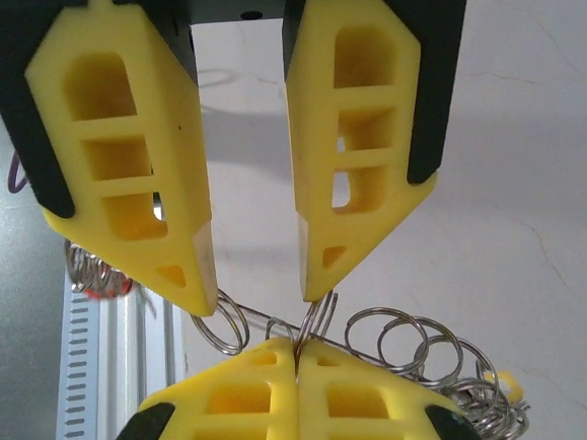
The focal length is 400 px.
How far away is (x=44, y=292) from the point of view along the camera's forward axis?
1.431 ft

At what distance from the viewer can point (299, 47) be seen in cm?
6.8

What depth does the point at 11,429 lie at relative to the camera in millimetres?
391

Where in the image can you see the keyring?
(244,327)

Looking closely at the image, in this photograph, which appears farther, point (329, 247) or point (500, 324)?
point (500, 324)

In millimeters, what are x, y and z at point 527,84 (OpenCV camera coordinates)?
(313, -181, 527)

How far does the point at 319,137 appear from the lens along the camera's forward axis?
0.231ft

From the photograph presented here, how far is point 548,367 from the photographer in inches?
16.15

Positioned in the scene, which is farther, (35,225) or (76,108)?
(35,225)

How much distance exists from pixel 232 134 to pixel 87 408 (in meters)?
0.340

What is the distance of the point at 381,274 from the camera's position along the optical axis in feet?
1.453

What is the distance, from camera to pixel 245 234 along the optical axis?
18.03 inches

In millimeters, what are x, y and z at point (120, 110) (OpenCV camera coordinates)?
(-33, -21, 76)

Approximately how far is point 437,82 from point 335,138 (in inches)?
0.78

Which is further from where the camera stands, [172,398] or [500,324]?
[500,324]

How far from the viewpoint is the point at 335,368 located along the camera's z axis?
0.247 ft

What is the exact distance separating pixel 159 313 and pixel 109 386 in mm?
85

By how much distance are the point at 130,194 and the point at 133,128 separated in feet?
0.040
